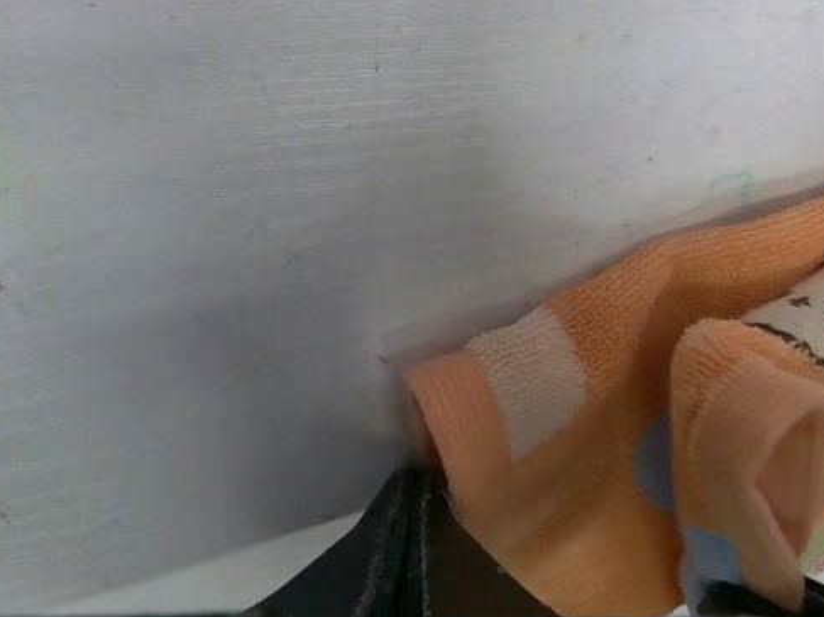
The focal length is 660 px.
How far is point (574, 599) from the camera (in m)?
0.173
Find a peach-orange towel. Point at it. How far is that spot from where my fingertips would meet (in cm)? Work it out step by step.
Where the fingertips would meet: at (417, 478), depth ≈ 14.8 cm
Peach-orange towel: at (760, 387), depth ≈ 10.9 cm
Ahead = object depth - fingertip depth = 10.9 - 14.8 = -3.9 cm
Right of the fingertips ≈ 5.9 cm
Down from the fingertips ≈ -2.1 cm
Total distance = √(ahead² + right² + down²) = √((-3.9)² + 5.9² + (-2.1)²) = 7.4 cm
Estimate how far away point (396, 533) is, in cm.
10.4
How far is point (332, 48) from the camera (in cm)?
9.8
